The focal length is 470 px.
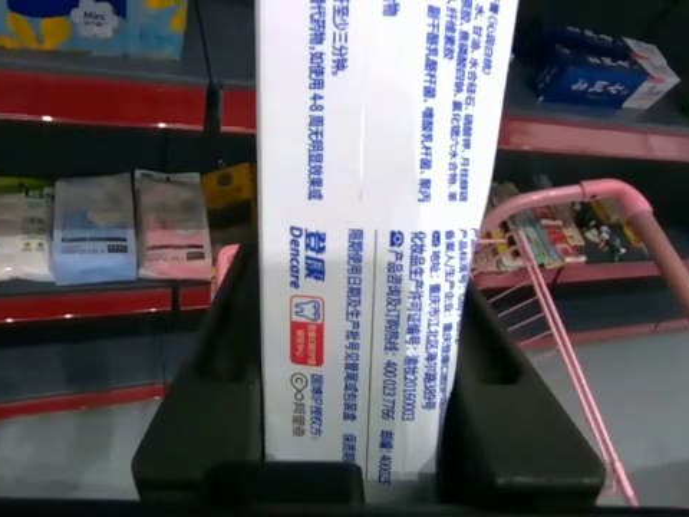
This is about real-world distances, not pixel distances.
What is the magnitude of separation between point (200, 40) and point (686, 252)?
4.792ft

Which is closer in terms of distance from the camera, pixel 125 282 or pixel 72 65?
pixel 72 65

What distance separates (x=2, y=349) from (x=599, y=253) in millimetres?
1419

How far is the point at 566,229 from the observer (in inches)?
48.98

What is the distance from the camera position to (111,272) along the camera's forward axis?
0.711 m

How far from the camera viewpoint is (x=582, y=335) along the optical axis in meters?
1.663

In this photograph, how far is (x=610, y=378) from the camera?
5.440 feet

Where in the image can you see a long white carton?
[382, 144]

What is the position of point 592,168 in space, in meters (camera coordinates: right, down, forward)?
(0.672, -0.246, 1.375)

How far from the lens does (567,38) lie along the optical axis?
2.302 feet

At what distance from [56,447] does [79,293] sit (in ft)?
1.712

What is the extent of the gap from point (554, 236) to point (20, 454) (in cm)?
131.8

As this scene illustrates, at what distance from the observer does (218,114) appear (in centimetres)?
46.1

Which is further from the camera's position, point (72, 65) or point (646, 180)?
point (646, 180)

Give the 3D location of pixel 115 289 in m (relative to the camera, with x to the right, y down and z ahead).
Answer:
(-0.364, 0.050, 0.721)

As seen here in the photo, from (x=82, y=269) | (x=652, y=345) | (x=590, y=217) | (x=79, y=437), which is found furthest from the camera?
(x=652, y=345)

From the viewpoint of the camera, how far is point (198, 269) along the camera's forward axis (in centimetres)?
76.7

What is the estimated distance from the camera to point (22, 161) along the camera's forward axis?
77.8cm
